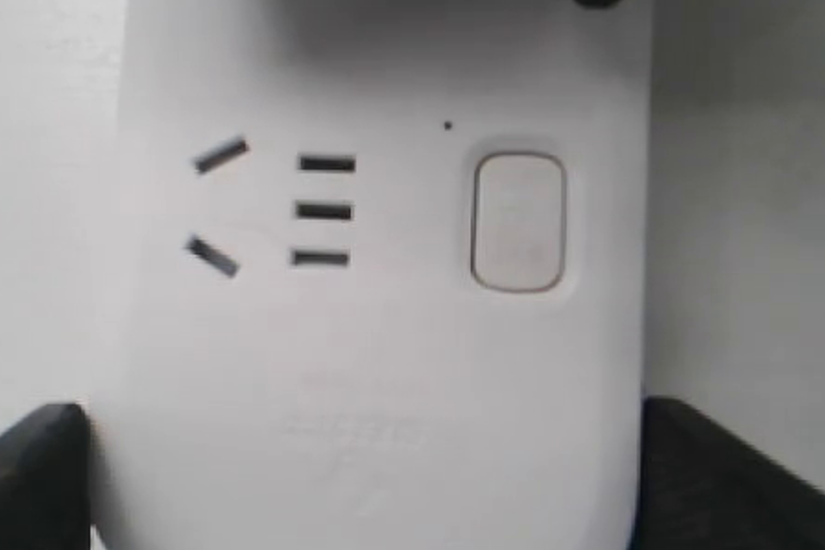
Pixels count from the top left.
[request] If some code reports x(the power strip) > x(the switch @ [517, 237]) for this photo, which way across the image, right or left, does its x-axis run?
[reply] Left.
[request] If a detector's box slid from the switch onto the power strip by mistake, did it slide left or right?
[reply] Left.
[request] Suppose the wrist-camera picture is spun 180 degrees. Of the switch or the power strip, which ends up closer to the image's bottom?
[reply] The switch.
